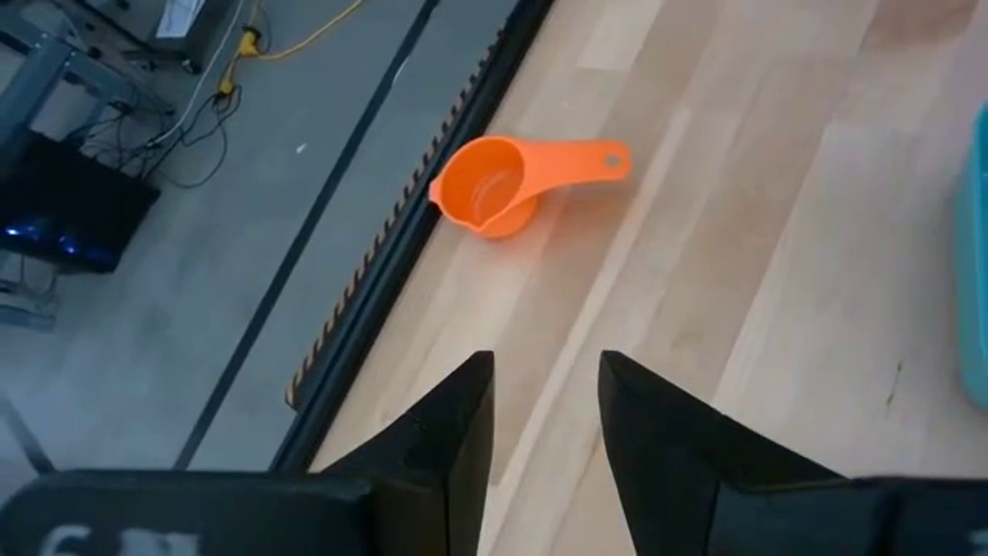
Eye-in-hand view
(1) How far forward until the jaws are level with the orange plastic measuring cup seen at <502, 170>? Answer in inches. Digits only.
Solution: 11.6
